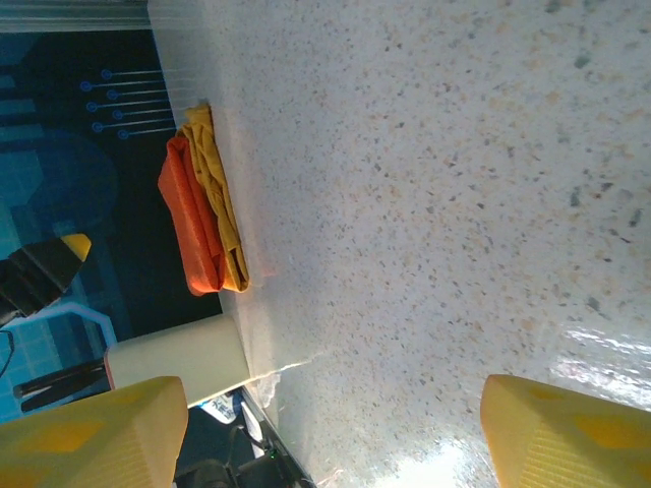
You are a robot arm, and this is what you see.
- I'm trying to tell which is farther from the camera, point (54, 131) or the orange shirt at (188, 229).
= point (54, 131)
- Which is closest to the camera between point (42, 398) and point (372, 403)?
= point (372, 403)
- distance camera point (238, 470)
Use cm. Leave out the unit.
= 55.7
